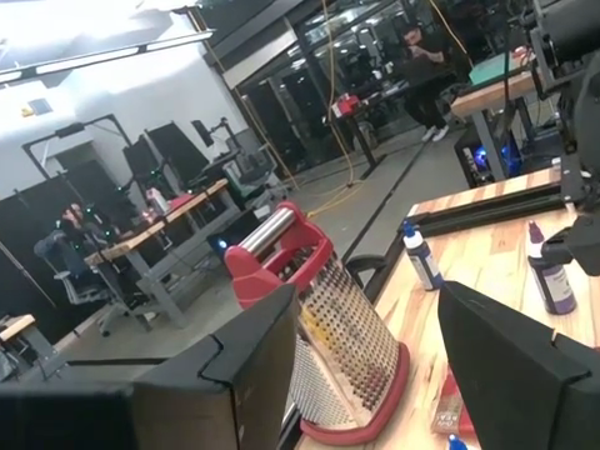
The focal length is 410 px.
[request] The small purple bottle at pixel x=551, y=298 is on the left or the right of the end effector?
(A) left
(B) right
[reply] (B)
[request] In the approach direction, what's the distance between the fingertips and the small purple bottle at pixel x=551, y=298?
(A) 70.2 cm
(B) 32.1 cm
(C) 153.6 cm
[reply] (B)
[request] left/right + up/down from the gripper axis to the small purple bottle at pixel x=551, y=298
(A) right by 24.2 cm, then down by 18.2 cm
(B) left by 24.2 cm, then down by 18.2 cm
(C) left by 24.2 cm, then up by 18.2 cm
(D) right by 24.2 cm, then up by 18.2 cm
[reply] (A)
